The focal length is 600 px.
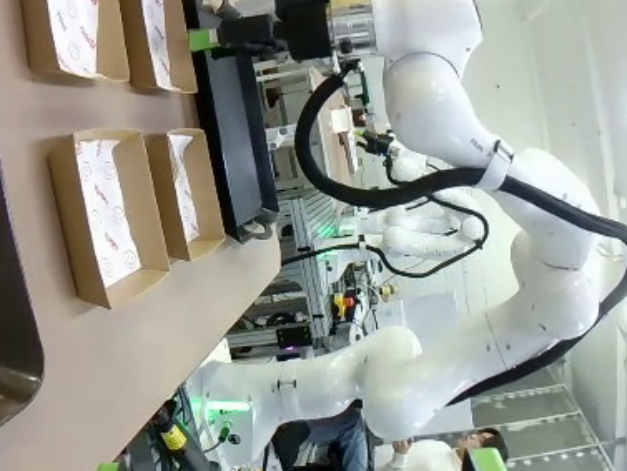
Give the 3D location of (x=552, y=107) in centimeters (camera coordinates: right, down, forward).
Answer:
(195.2, -106.0, 459.8)

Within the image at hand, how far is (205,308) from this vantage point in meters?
0.735

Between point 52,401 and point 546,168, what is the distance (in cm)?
57.0

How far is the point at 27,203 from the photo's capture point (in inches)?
16.18

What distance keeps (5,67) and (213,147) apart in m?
0.448

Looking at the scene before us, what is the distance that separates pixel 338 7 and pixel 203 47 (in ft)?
0.735

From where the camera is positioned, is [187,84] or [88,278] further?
[187,84]

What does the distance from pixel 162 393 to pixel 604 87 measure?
13.076 ft

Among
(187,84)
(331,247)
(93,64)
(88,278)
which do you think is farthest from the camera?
(331,247)

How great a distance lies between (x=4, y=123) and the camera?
392mm

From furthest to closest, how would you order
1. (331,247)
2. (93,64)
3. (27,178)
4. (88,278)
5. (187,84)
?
(331,247) > (187,84) > (93,64) > (88,278) > (27,178)

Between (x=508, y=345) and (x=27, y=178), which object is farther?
(x=508, y=345)

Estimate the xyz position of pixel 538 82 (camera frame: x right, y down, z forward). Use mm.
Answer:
(1845, -1272, 4637)

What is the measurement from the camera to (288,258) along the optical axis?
2.565 metres

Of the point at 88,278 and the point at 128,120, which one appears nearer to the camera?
the point at 88,278

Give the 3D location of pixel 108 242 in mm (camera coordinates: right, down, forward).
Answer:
(-185, 5, 525)

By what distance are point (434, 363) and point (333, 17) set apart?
55.8 centimetres

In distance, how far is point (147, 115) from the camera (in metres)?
0.647

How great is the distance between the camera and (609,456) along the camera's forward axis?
4110 mm

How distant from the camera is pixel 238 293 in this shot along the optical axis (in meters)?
0.872

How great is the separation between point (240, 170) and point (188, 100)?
0.186m

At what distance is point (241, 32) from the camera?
2.247 feet

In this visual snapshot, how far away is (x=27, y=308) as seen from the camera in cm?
35.3
